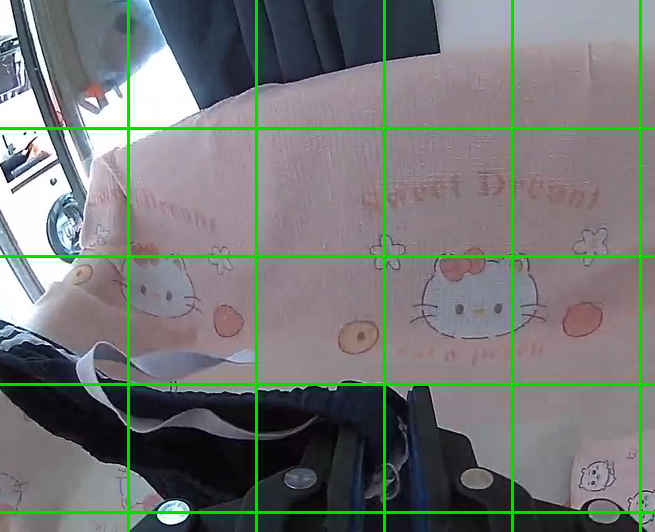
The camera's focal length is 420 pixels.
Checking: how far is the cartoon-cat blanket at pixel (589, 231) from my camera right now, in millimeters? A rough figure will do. 481 mm
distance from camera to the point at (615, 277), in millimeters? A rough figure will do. 489 mm
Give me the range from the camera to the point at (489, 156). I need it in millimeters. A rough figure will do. 480 mm
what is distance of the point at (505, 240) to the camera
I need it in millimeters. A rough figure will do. 521 mm
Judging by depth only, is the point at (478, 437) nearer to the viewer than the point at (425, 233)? yes
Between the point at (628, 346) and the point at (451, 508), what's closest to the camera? the point at (451, 508)
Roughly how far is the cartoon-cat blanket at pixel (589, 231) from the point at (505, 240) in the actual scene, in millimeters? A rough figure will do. 120 mm
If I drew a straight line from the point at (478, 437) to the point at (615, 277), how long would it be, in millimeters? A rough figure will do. 305 mm
